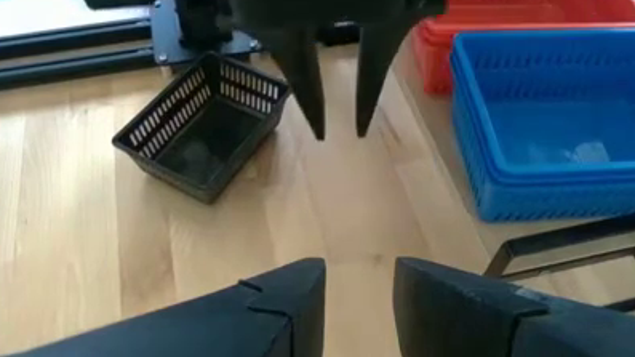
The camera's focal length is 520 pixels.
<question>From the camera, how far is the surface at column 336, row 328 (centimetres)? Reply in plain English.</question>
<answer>45.3cm or so.</answer>
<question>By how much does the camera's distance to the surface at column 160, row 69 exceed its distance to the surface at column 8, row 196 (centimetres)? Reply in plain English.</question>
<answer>by 13.2cm</answer>
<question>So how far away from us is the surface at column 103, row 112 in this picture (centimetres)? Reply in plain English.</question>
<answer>Its depth is about 62.1cm.</answer>
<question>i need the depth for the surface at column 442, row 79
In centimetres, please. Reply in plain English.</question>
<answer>Estimated at 41.1cm.</answer>
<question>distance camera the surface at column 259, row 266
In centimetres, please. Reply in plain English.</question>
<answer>49.2cm from the camera.</answer>
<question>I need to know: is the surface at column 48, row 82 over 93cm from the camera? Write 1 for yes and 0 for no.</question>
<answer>0</answer>
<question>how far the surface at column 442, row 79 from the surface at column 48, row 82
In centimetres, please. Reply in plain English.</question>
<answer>I'd say 50.4cm.</answer>
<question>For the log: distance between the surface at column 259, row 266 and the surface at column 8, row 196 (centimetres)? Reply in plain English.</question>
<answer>I'd say 28.4cm.</answer>
